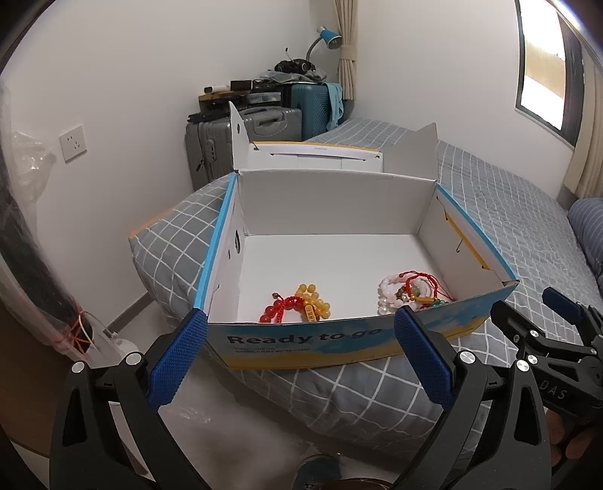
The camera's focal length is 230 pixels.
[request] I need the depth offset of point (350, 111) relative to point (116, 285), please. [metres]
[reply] By about 0.534 metres.
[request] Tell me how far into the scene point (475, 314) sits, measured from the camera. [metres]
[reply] 0.201 metres or so.
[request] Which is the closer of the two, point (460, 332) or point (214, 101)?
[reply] Closer: point (460, 332)
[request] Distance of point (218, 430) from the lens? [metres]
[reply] About 0.547 metres.
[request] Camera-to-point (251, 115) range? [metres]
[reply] 0.723 metres or so.
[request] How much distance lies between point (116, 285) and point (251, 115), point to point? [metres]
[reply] 0.839 metres
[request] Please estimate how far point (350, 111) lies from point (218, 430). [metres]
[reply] The distance is about 1.700 metres.
